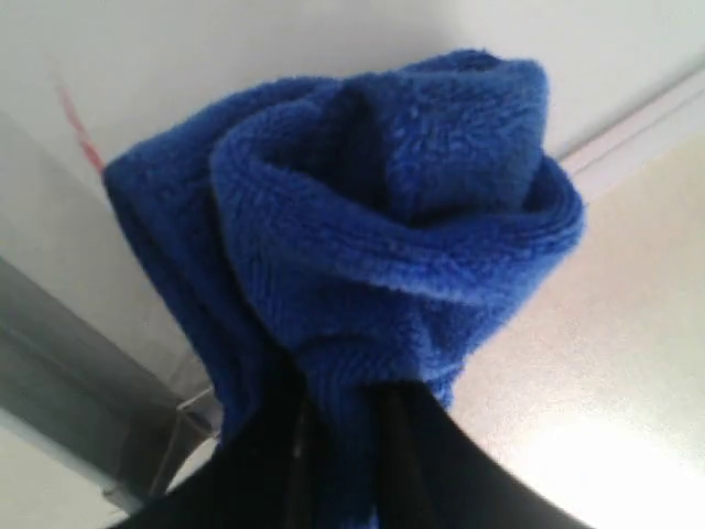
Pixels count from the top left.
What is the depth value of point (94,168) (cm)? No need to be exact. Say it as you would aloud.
twelve centimetres
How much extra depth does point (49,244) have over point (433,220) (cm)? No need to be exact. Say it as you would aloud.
three centimetres
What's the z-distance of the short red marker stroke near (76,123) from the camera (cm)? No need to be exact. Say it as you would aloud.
eleven centimetres
